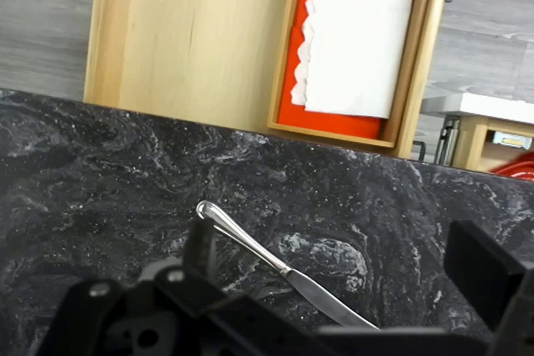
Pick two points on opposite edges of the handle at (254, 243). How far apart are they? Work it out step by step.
Actual span ≈ 11.3 cm
Edge pixels: (198, 204), (290, 268)
Span in pixels = √((290 − 198)² + (268 − 204)²) = 112 px
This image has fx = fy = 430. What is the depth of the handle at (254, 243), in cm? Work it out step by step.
Depth = focal length × actual span / span in pixels = 430 × 11.3 / 112 = 43.4 cm
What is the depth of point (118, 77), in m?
0.562
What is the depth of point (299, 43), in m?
0.538
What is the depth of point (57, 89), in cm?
131.0
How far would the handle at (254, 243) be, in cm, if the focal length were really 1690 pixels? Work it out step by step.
Depth = focal length × actual span / span in pixels = 1690 × 11.3 / 112 = 170.5 cm
